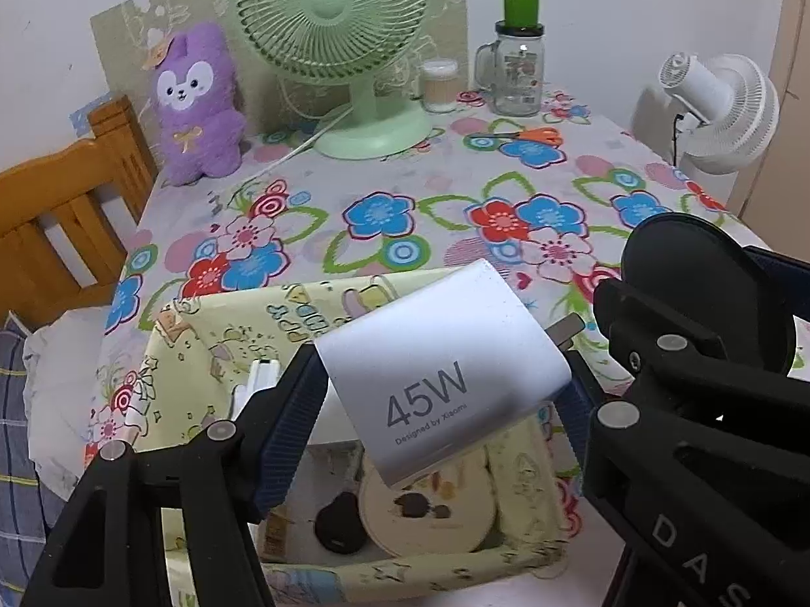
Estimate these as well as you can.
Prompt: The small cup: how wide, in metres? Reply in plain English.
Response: The small cup: about 0.062 m.

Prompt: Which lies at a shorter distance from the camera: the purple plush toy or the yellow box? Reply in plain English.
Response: Going with the yellow box.

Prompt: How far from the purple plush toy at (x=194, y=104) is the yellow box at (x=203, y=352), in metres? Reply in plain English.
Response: My estimate is 0.380 m.

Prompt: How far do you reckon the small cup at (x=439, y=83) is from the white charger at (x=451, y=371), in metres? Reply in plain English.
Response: Around 0.559 m, point to point.

